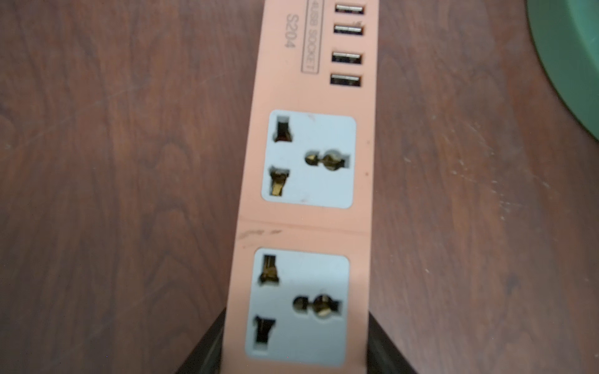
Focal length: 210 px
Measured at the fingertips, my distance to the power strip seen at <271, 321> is 0.03 metres.
